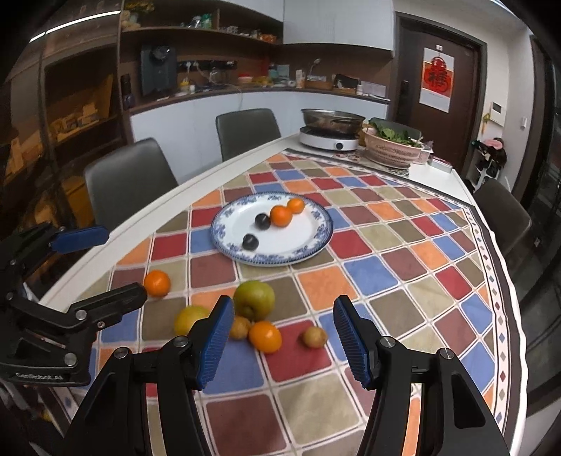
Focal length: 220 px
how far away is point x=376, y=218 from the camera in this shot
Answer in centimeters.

42.6 cm.

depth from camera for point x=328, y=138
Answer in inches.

28.0 in.

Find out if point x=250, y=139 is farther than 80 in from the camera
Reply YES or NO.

NO.

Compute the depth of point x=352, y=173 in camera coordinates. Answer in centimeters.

60.9 cm.

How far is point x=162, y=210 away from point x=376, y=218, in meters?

0.478 m.

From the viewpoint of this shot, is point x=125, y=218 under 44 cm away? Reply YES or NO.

NO.

